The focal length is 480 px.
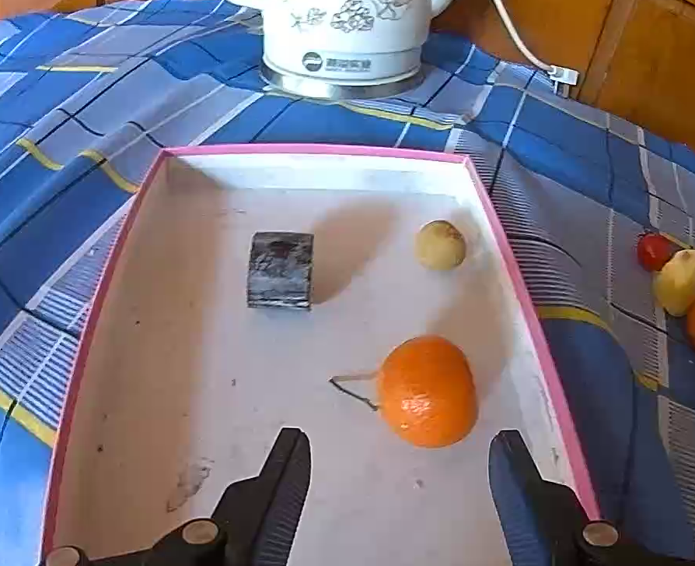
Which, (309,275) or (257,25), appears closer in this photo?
(309,275)

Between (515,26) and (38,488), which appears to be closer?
(38,488)

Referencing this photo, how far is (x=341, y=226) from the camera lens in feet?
0.877

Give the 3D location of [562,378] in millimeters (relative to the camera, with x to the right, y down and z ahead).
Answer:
(96, 42, 196)

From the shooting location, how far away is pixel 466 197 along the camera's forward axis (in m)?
0.272

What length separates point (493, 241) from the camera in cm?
23.1

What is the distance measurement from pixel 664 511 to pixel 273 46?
0.428 m

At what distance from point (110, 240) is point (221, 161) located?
0.081 metres

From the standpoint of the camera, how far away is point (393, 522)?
0.524 feet

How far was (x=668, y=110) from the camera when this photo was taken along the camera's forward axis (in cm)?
44.2

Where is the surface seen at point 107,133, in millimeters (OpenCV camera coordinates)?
(-182, -113, 315)

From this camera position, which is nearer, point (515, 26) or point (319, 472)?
point (319, 472)

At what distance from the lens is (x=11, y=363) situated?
0.191m

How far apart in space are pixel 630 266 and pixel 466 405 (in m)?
0.198

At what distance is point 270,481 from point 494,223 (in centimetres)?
18.6

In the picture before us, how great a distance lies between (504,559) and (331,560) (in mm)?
65

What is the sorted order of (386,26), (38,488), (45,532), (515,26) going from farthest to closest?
(515,26) > (386,26) > (38,488) > (45,532)

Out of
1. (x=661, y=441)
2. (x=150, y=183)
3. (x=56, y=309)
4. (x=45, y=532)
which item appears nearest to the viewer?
(x=45, y=532)

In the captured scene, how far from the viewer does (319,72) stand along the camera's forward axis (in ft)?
1.227

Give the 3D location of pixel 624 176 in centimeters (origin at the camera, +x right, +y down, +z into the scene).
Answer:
(23.2, -9.5, 35.0)

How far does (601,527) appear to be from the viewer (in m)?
0.069

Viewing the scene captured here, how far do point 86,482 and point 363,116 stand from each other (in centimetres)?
31.1

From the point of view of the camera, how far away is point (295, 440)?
0.360 feet
